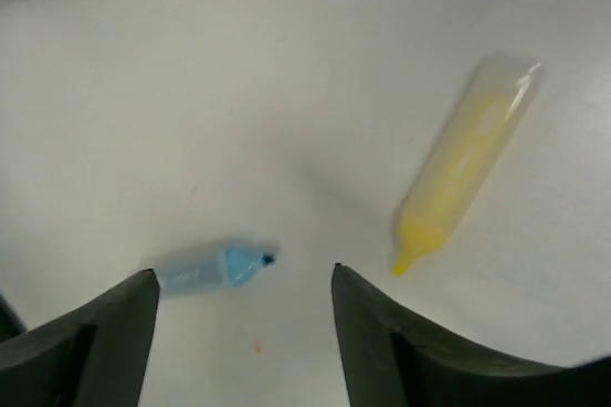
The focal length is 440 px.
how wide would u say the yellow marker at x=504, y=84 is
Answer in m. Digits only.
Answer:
0.023
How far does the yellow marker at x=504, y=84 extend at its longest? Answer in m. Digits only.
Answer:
0.104
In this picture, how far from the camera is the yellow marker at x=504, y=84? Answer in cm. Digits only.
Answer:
17.3
